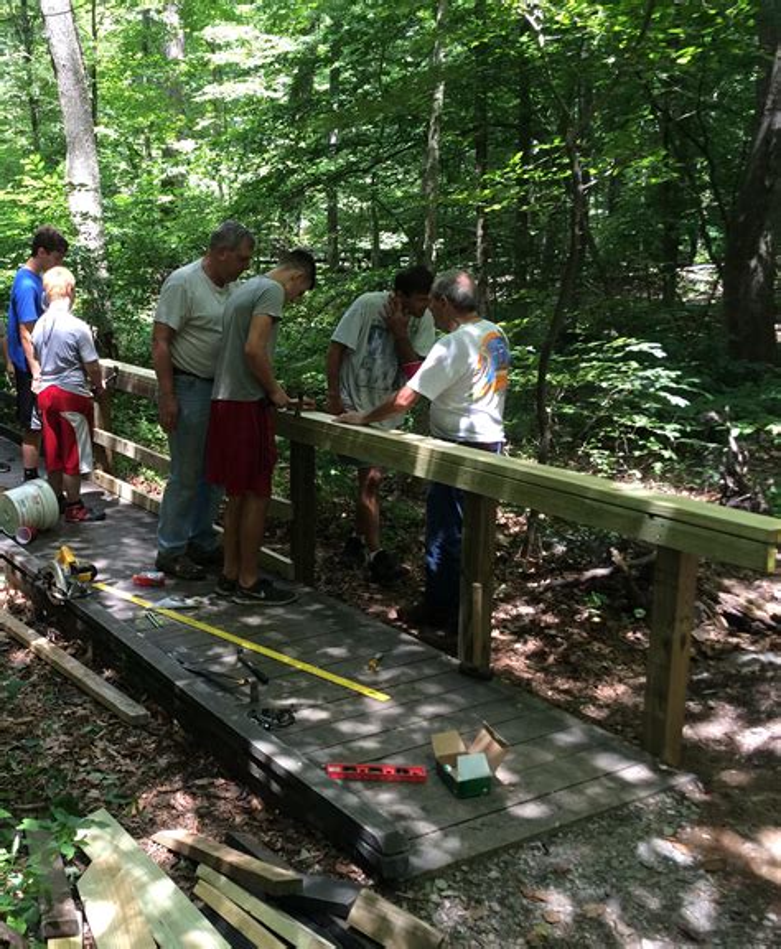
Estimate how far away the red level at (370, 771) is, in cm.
318.0
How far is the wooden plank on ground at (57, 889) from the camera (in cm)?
255.5
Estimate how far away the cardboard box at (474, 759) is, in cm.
317.6
